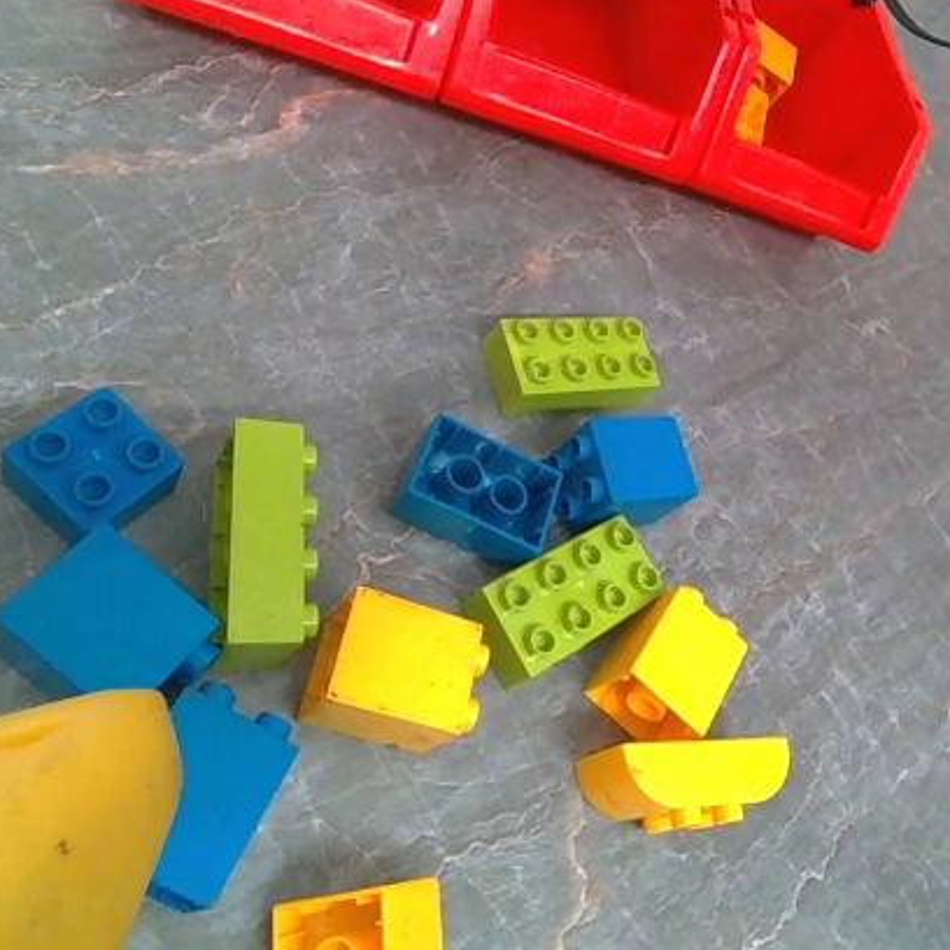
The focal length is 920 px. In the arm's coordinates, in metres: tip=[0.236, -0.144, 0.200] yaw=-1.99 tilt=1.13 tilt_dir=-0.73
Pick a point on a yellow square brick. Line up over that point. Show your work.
Yellow square brick: at (396, 669)
Going straight down, the gripper lands at: (221, 887)
Offset right in the picture ≈ 0.028 m
Offset up in the picture ≈ 0.051 m
Picture right, in the arm's axes = (cos(yaw), sin(yaw)) = (cos(-1.99), sin(-1.99)) = (-0.407, -0.913)
Picture up, in the arm's axes = (-sin(yaw), cos(yaw)) = (0.913, -0.407)
Move = offset right · picture right + offset up · picture up = 0.028 · (-0.407, -0.913) + 0.051 · (0.913, -0.407) = (0.035, -0.046) m
Goal = tip + move = (0.236, -0.144) + (0.035, -0.046) = (0.271, -0.190) m
Length of the move = √(0.035² + (-0.046)²) = 0.058 m
Lined up already (within 0.02 m)? 0.058 ≥ 0.02, so no
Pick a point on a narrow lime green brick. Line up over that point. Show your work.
Narrow lime green brick: at (573, 594)
Going straight down, the gripper lands at: (221, 887)
Offset right in the picture ≈ 0.087 m
Offset up in the picture ≈ 0.087 m
Picture right, in the arm's axes = (cos(yaw), sin(yaw)) = (cos(-1.99), sin(-1.99)) = (-0.407, -0.913)
Picture up, in the arm's axes = (-sin(yaw), cos(yaw)) = (0.913, -0.407)
Move = offset right · picture right + offset up · picture up = 0.087 · (-0.407, -0.913) + 0.087 · (0.913, -0.407) = (0.044, -0.115) m
Goal = tip + move = (0.236, -0.144) + (0.044, -0.115) = (0.280, -0.259) m
Length of the move = √(0.044² + (-0.115)²) = 0.123 m
Lined up already (within 0.02 m)? 0.123 ≥ 0.02, so no
